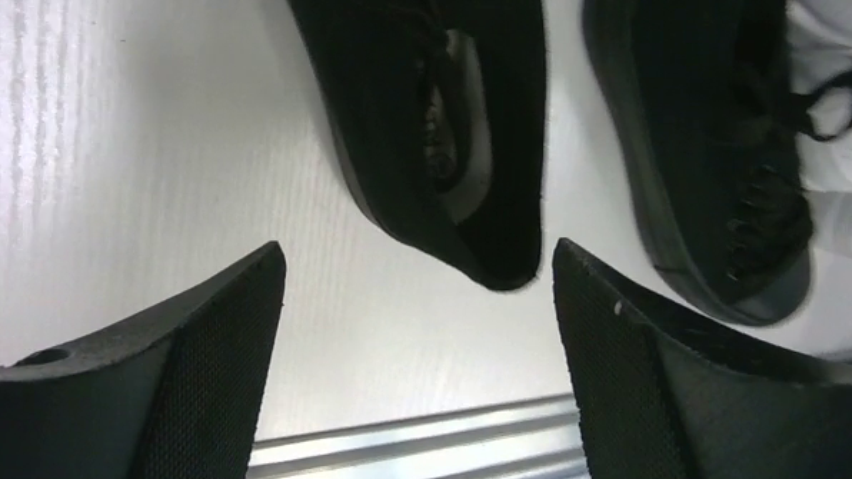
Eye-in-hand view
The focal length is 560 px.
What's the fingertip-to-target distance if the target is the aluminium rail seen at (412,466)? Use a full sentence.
The aluminium rail seen at (412,466) lies roughly 0.201 m from the fingertips.
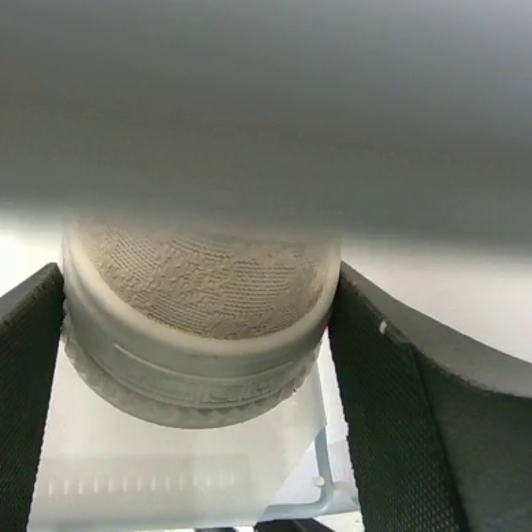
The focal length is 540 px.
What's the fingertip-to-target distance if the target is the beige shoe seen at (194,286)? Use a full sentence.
The beige shoe seen at (194,286) lies roughly 0.046 m from the fingertips.
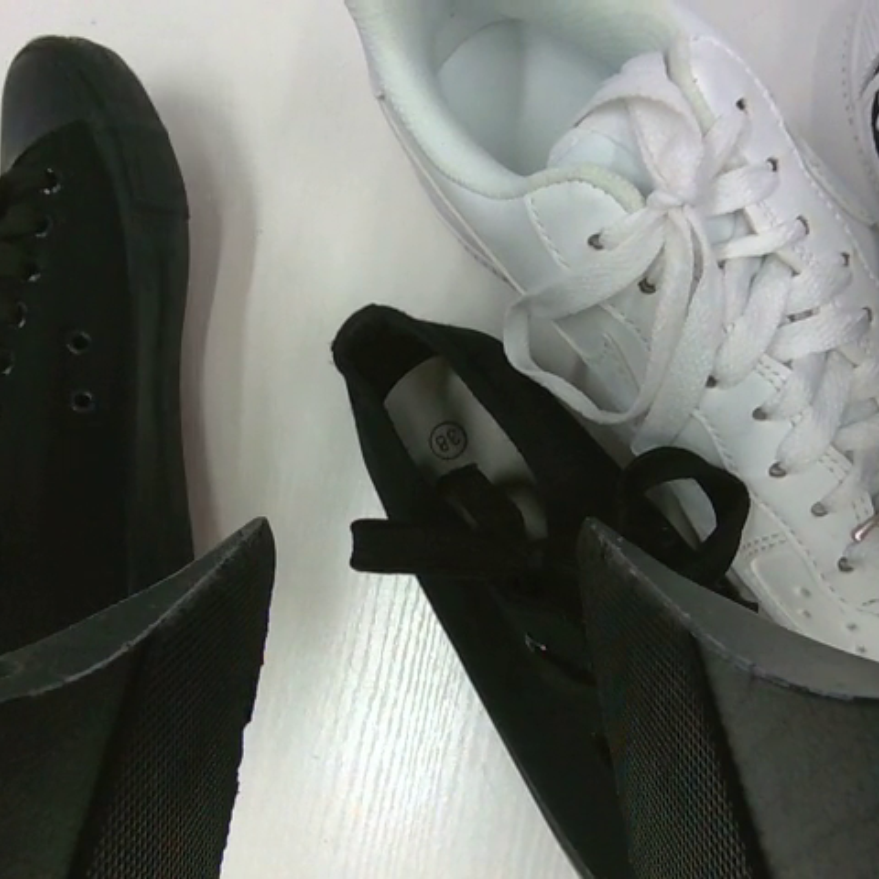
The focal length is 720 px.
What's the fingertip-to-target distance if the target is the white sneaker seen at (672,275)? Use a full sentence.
The white sneaker seen at (672,275) lies roughly 0.073 m from the fingertips.
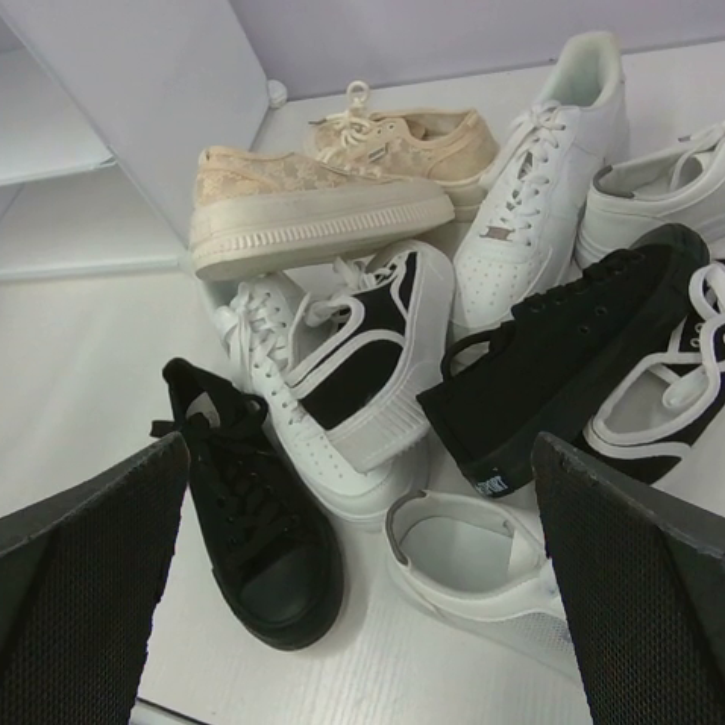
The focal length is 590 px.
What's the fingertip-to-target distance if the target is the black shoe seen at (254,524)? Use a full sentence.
The black shoe seen at (254,524) lies roughly 0.291 m from the fingertips.
